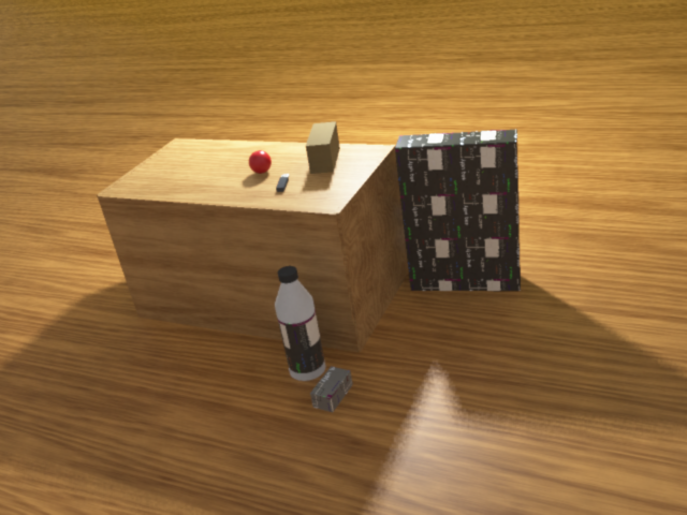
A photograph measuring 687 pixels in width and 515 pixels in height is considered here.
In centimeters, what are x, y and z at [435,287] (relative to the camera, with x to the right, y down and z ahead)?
(16.7, 5.4, 137.5)

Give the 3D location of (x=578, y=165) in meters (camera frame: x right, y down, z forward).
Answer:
(0.537, -0.210, 1.734)

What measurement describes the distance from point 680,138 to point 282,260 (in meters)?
1.09

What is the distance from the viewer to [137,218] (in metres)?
1.30

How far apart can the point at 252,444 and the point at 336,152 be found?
1.674 ft

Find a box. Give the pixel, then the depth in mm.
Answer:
(461, 209), 1281 mm

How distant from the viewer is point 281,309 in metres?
1.15

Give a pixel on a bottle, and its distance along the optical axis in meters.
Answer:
[298, 327], 1.158 meters

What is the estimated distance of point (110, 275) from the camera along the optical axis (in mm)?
1600

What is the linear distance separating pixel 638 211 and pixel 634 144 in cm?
33.3

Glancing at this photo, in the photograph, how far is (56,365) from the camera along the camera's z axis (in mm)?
1343

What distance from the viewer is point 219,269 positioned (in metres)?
1.28

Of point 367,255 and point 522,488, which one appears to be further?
point 367,255

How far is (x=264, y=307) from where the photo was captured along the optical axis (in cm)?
128.9

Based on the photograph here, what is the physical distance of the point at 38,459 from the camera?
1.14 metres

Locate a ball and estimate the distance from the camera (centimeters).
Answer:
(260,161), 126.4 centimeters

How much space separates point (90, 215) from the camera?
1.88 metres

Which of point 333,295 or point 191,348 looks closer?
point 333,295

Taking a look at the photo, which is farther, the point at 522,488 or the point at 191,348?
the point at 191,348

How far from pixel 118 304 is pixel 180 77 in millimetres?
1559
